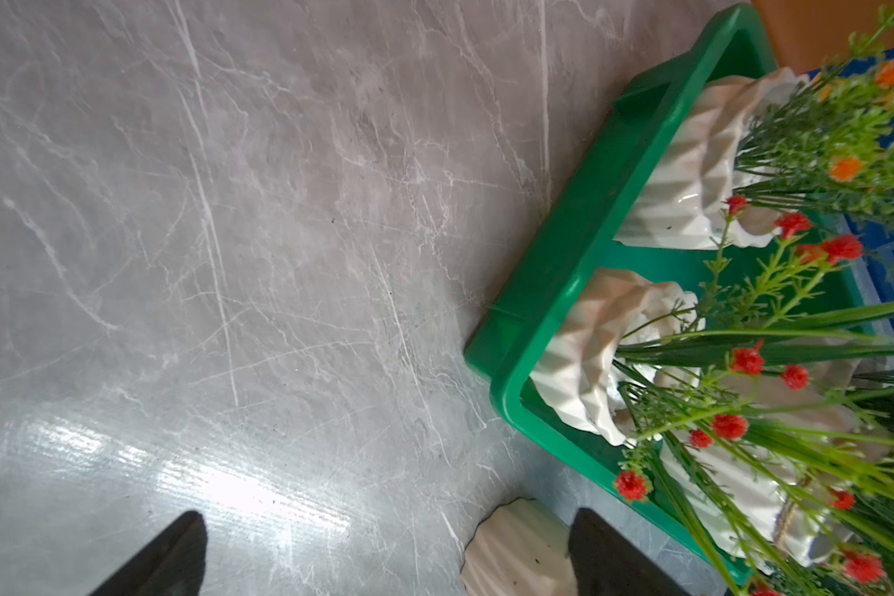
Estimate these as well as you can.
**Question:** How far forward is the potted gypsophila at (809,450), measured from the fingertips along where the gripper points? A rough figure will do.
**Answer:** 4 centimetres.

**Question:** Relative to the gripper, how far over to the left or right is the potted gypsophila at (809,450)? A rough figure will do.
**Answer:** 15 centimetres right.

